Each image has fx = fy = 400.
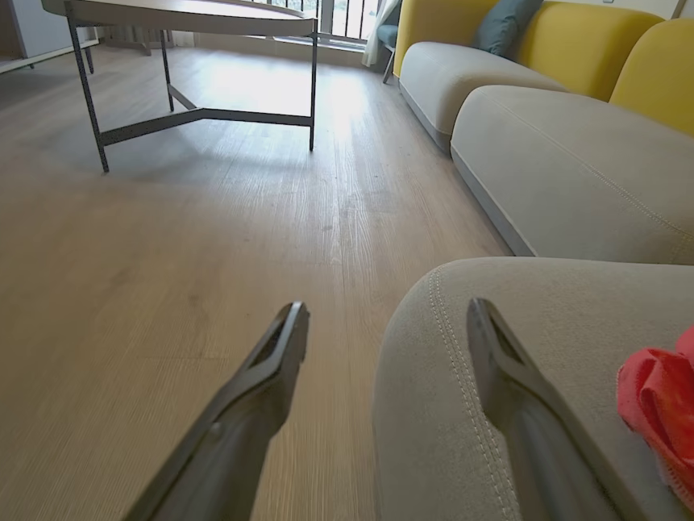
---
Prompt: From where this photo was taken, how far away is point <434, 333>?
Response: I'd say 334 mm.

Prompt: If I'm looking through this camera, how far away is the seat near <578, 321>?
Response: Approximately 303 mm.

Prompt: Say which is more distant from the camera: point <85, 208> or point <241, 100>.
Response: Point <241, 100> is more distant.

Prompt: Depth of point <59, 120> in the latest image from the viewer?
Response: About 1605 mm.

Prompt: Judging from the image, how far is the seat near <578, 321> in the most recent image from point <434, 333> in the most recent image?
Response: Roughly 114 mm.

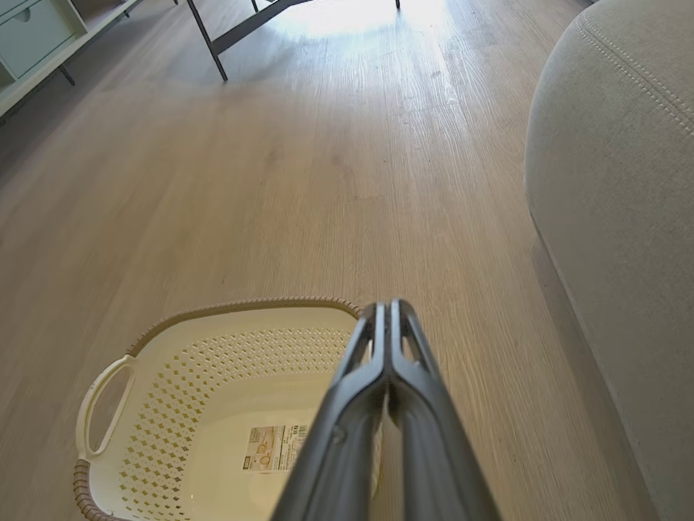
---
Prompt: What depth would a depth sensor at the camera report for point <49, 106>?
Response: Somewhere near 1647 mm.

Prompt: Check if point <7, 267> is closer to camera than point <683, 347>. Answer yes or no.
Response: no

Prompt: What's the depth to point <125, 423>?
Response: It's 460 mm away.

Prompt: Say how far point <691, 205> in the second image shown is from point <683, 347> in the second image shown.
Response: Estimated: 87 mm.

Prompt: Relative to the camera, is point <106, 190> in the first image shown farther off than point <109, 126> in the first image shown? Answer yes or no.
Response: no

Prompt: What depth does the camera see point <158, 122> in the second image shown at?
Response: 1279 mm from the camera.

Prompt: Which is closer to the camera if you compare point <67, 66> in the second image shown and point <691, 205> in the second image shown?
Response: Closer: point <691, 205> in the second image shown

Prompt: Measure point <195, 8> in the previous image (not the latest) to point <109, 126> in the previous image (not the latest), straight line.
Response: It's about 706 mm.

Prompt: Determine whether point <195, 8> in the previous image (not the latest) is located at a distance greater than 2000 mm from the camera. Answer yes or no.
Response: no

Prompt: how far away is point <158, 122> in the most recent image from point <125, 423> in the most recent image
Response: ~1077 mm

